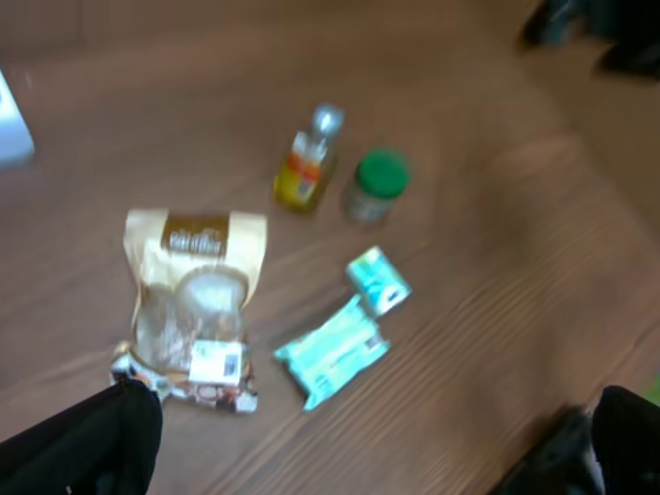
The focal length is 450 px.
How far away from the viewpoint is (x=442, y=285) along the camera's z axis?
0.613m

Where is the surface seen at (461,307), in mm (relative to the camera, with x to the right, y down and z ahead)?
(183, 83, 607)

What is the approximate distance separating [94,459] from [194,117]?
1.931 ft

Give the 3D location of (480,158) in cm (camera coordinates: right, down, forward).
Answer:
(25.5, -15.0, 73.4)

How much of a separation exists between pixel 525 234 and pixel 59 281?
632 mm

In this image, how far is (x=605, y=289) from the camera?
697mm

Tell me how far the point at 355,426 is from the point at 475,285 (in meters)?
0.264

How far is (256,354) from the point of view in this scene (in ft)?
1.670

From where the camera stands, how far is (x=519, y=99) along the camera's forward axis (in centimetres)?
82.9

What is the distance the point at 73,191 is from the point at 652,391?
2.770ft

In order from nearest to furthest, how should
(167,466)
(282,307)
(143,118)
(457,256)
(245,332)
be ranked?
(167,466), (245,332), (282,307), (143,118), (457,256)

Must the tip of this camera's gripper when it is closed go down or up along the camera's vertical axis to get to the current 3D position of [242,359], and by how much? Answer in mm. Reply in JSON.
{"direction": "down", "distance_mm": 83}

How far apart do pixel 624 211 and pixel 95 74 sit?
0.887m

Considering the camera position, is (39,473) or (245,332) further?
(245,332)

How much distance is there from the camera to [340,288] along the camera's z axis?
1.866ft

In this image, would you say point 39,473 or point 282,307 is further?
point 282,307

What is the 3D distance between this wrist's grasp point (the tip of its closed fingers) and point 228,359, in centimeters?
39.5

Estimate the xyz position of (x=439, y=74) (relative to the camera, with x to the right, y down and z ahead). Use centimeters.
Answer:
(19.8, -31.2, 79.2)

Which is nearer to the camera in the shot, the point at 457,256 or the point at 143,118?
the point at 143,118

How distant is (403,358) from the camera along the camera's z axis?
1.817 ft

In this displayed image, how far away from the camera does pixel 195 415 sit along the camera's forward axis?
0.468 meters

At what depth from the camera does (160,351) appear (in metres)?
0.453

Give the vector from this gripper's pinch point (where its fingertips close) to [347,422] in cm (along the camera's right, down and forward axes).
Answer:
(1.2, 16.4, 41.0)

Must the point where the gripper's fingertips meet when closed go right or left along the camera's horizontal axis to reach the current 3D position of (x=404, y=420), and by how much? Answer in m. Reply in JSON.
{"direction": "right", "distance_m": 0.082}

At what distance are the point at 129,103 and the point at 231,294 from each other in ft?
0.956

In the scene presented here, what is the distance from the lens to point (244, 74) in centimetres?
66.6

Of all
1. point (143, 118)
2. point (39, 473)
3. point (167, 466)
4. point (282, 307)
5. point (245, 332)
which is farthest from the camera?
point (143, 118)
